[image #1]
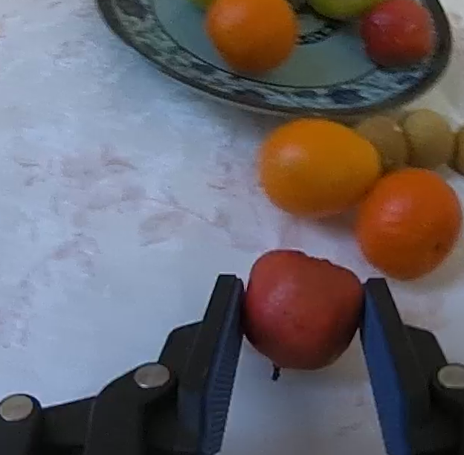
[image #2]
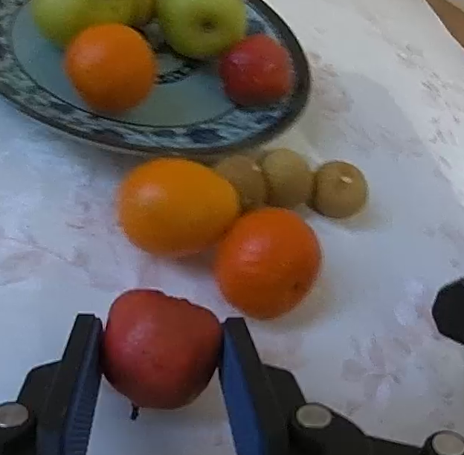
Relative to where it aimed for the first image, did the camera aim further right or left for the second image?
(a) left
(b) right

b

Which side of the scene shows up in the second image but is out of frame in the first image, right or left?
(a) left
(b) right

b

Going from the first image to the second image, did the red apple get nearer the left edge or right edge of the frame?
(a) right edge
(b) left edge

b

